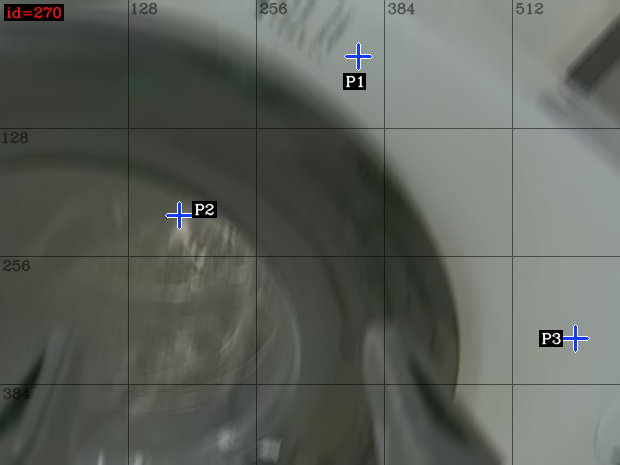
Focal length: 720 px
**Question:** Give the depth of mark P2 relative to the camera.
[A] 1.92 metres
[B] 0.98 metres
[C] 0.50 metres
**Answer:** C

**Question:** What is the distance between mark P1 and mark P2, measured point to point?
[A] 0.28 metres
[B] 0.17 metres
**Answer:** B

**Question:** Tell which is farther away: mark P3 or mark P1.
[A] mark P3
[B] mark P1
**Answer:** A

